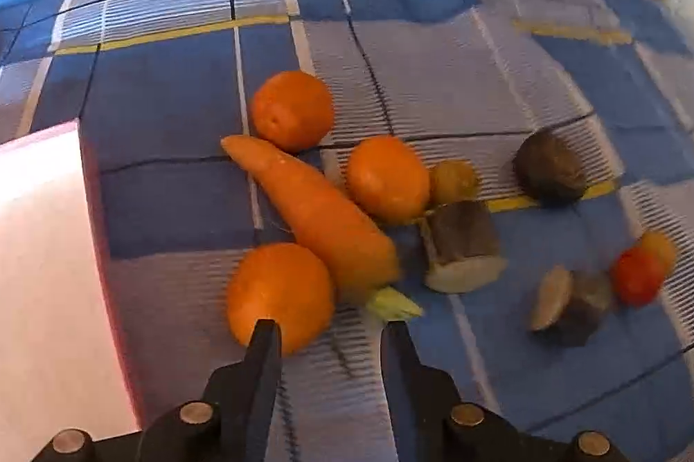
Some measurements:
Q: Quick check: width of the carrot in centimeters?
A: 2.5cm
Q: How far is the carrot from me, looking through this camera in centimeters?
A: 15.9cm
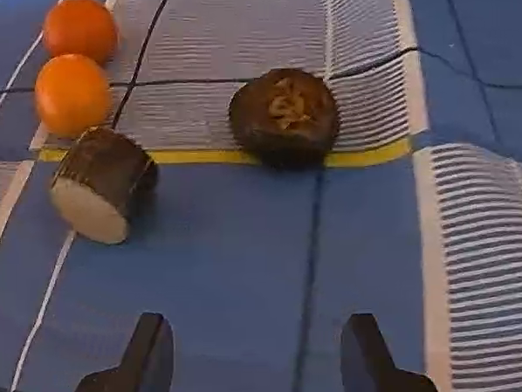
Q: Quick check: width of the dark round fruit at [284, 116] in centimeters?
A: 4.2cm
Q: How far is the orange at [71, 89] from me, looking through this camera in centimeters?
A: 22.0cm
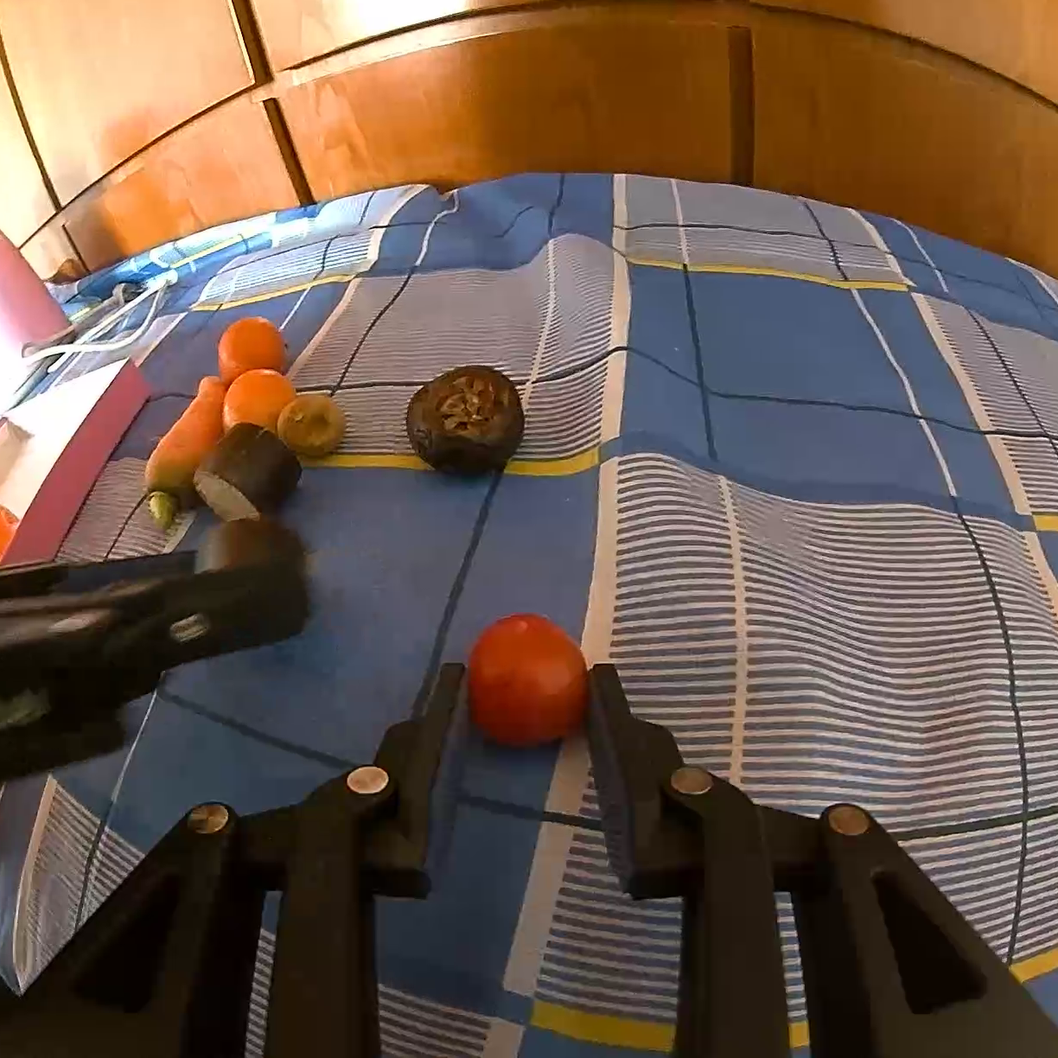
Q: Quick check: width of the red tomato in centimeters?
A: 2.6cm
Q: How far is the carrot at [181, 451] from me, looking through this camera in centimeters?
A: 18.4cm
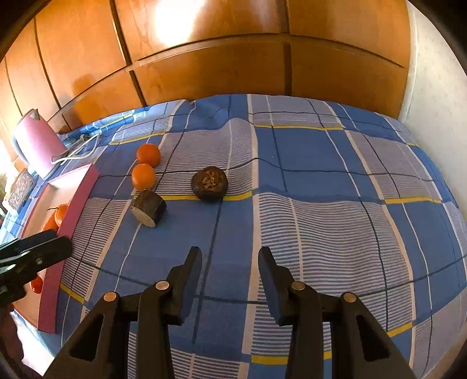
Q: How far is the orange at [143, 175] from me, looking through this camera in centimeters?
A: 21.3cm
